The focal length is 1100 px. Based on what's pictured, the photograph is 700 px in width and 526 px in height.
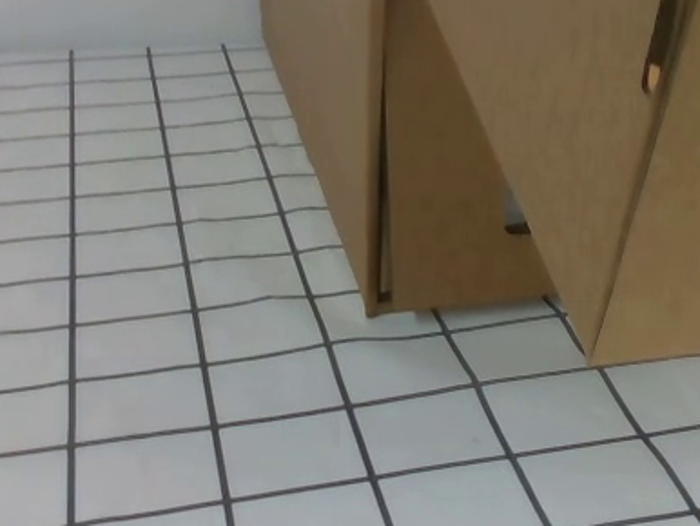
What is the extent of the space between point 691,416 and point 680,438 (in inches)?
0.57

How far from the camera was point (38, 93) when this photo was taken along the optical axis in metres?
0.650

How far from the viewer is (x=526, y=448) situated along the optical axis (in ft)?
1.204

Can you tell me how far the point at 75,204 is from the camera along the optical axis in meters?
0.528

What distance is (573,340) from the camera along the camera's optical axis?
1.391ft

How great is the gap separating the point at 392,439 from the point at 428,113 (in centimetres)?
11.6

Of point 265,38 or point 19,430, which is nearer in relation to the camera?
point 19,430

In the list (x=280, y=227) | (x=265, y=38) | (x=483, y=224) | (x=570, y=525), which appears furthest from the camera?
(x=265, y=38)

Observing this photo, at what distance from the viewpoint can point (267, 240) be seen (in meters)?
0.497

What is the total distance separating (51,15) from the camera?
0.703m

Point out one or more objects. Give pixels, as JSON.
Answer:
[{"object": "windowed cardboard panel", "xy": [695, 116]}]

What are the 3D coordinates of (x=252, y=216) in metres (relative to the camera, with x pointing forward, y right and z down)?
(0.516, -0.045, -0.021)

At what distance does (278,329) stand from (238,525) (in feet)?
0.364

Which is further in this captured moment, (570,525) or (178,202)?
(178,202)

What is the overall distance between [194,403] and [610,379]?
152 millimetres

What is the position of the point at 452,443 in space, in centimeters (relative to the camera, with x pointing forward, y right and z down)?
(36.9, 3.5, 6.1)

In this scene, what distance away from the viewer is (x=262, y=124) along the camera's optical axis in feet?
2.010

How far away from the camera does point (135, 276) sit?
468 millimetres
